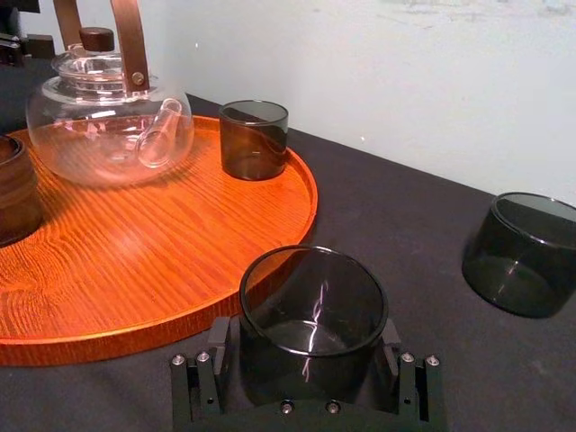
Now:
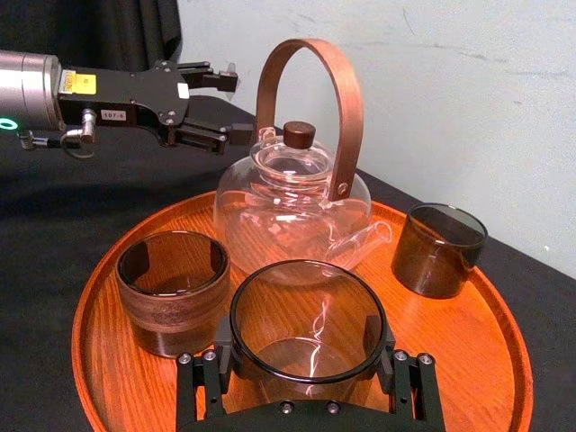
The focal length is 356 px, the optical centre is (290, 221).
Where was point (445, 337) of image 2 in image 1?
[260, 204]
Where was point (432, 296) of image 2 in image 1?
[256, 179]
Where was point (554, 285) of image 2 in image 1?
[364, 162]
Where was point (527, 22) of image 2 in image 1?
out of view
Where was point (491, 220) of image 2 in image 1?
[321, 123]
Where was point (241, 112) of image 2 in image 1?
hidden
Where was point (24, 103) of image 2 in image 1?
out of view
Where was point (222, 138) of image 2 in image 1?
[15, 45]
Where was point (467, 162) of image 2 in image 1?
[293, 73]
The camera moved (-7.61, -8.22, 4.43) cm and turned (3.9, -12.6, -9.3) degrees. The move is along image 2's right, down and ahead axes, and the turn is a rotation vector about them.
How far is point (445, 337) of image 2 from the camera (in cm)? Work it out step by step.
In image 1: (260, 204)
Lens distortion: small
With the camera's turn undone = (260, 204) rotated by (-3.9, 12.6, 9.3) degrees = (340, 230)
Disparity in y = 230 - 337 = -107 px
Pixels from centre = 230 - 221 = 9 px
Depth = (focal length * move down - pixels from centre * move ahead) / disparity = (356 * (-8.22) - 9 * 4.43) / (-107) = (-2926.32 - 39.87) / (-107) = -2966.19 / (-107) = 27.7 cm
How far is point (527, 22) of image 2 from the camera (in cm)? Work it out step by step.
In image 1: out of view, so can't triangulate
Depth: about 33.7 cm
